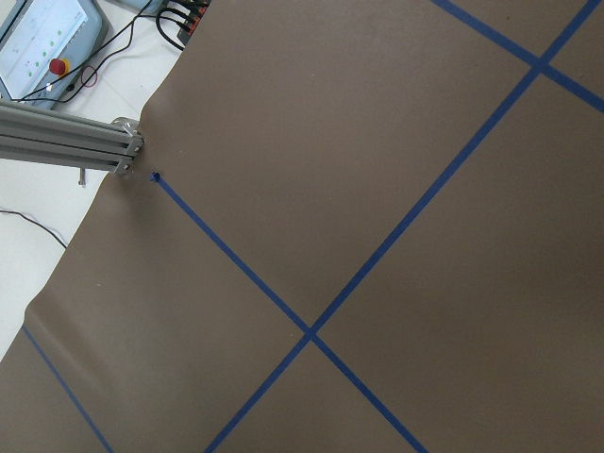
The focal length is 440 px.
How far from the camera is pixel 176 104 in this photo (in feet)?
2.07

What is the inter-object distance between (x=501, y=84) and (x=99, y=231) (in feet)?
1.99

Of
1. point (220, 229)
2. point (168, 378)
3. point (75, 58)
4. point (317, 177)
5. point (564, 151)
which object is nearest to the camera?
point (564, 151)

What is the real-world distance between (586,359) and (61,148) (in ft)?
2.10

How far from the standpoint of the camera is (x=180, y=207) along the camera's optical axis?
630mm

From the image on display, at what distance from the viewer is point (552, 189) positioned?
438 millimetres

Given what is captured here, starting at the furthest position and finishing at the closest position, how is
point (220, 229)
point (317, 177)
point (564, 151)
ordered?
point (220, 229) → point (317, 177) → point (564, 151)

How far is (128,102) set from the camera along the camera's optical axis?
0.80m

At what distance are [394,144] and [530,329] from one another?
0.24 m

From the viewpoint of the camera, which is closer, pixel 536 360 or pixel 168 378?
pixel 536 360

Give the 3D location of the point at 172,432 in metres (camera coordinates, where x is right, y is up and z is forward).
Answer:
(-0.193, -0.307, 0.644)

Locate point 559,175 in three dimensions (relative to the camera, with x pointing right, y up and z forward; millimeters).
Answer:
(256, 50, 436)

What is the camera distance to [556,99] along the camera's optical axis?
0.44 m

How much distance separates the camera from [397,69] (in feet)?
1.64

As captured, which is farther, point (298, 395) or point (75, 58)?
point (75, 58)

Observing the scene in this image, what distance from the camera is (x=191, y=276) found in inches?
24.61

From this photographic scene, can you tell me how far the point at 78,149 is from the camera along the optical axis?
57.2 cm

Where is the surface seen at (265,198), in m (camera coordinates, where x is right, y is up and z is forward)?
(-0.049, 0.035, 0.573)

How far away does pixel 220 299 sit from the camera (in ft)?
1.99

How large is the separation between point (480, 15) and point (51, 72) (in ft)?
2.49

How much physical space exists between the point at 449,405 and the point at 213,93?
19.34 inches

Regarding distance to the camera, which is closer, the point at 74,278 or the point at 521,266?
the point at 521,266

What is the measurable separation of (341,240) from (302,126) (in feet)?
0.49
